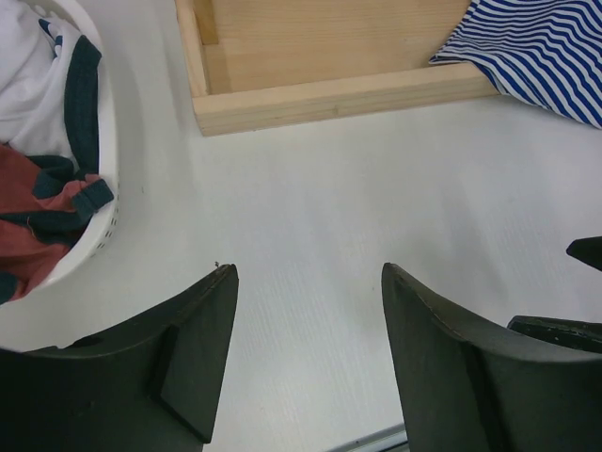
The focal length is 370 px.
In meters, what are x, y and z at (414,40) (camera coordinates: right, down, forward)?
(0.118, -0.202, 0.396)

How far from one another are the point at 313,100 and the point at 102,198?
0.19 metres

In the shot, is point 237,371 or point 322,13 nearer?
point 237,371

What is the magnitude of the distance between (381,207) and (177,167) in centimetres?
20.3

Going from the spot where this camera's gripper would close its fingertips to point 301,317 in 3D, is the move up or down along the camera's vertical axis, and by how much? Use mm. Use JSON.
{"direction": "down", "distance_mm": 66}

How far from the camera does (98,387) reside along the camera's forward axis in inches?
2.14

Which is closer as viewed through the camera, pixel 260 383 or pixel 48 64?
pixel 48 64

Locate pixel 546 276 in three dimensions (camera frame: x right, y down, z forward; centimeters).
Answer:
(25.2, 5.2, 38.0)

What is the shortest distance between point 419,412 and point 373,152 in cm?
30.7

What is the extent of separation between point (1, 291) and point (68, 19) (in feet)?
0.66

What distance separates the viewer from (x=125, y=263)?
1.090ft

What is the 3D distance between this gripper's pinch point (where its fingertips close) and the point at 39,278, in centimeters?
19.8

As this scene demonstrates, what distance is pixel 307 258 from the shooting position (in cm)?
35.3

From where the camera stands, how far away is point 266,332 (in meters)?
0.34

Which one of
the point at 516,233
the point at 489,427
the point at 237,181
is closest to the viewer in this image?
the point at 489,427

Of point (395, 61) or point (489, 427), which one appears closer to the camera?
point (489, 427)

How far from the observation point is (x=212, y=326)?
11.3 cm

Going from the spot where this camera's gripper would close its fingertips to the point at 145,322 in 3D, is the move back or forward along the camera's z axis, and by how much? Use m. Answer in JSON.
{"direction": "back", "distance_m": 0.061}

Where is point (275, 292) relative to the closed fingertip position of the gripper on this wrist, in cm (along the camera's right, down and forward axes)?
(-3.0, 4.2, 19.5)

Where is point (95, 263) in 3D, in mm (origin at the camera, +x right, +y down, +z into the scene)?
(-190, 33, 329)

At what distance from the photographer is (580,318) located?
378 mm

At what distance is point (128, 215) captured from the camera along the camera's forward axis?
1.111ft

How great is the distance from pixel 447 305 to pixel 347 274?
10.11 inches

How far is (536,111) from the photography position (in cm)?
40.7

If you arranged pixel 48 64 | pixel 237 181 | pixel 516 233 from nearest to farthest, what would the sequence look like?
pixel 48 64
pixel 237 181
pixel 516 233

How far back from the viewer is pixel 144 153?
0.35 m

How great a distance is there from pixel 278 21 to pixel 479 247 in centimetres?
31.2
